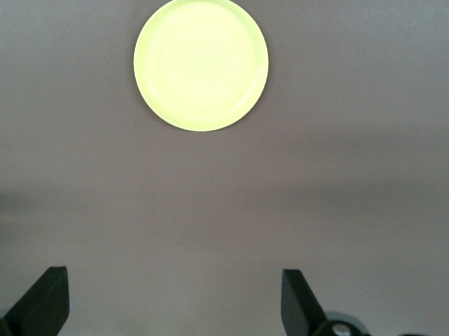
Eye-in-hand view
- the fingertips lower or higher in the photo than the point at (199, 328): higher
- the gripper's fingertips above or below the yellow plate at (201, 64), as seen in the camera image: below
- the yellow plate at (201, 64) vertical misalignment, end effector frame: up 5.3 inches
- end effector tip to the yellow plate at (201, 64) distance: 15.4 inches
